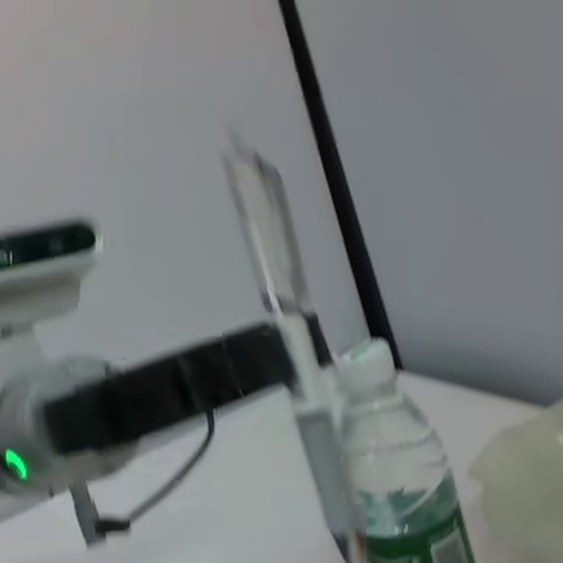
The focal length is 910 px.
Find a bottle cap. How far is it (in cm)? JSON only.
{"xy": [365, 368], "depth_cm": 46.9}
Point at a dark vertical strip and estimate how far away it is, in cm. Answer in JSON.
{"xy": [373, 307], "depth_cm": 102.7}
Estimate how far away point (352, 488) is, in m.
0.490
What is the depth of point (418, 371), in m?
1.002
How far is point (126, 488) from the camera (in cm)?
88.4
